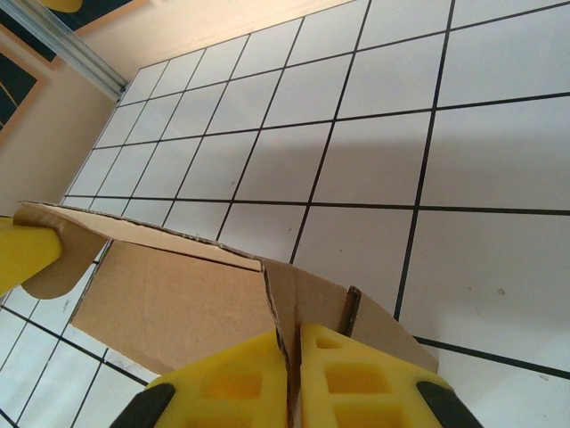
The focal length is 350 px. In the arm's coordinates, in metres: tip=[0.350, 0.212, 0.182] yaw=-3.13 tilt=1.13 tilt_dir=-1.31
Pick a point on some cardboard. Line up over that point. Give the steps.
Cardboard: at (171, 298)
Where the gripper would land: (425, 409)
Offset right in the image ≈ -0.072 m
Offset up in the image ≈ 0.036 m
Image right, in the arm's axes = (cos(yaw), sin(yaw)) = (cos(-3.13), sin(-3.13)) = (-1.000, -0.012)
Image up, in the arm's axes = (-sin(yaw), cos(yaw)) = (0.012, -1.000)
Move = offset right × image right + offset up × image up = -0.072 × (-1.000, -0.012) + 0.036 × (0.012, -1.000) = (0.072, -0.035) m
Target = tip + move = (0.350, 0.212) + (0.072, -0.035) = (0.422, 0.177) m
Length of the move = √(0.072² + (-0.035)²) = 0.080 m
Already lined up (within 0.02 m)? 0.080 ≥ 0.02, so no
